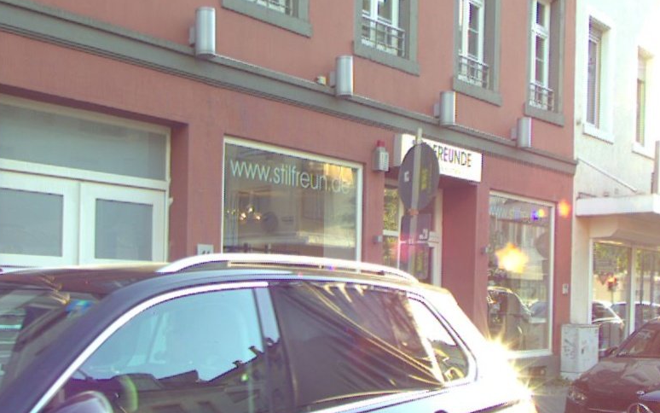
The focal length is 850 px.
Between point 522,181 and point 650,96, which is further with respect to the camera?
point 650,96

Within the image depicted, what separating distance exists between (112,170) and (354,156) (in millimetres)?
3611

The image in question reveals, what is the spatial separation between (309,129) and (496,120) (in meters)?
4.57

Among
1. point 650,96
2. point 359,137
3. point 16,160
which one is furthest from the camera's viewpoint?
point 650,96

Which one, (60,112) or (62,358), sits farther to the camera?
(60,112)

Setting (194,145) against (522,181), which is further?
(522,181)

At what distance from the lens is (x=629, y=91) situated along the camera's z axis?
58.6 ft

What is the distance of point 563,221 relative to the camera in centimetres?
1549

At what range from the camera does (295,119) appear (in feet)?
31.8

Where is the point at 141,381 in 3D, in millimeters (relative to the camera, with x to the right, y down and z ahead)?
(-851, 760, 3714)

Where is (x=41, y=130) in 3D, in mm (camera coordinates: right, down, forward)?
(-2579, -664, 7356)

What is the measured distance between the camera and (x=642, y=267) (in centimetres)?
1799

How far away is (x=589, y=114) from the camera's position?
55.9ft

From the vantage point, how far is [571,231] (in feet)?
51.2

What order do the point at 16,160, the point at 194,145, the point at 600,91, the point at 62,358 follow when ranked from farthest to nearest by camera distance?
1. the point at 600,91
2. the point at 194,145
3. the point at 16,160
4. the point at 62,358

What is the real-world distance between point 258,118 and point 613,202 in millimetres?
8479

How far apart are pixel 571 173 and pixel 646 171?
3.61 metres

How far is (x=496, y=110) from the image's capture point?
1359 centimetres

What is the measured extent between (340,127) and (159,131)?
105 inches

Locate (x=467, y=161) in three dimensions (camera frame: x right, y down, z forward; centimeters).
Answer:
(184, -57, 1242)

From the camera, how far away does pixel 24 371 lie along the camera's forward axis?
3.35 metres

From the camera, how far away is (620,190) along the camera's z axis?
15.5 meters

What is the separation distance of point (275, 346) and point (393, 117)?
8.85 meters
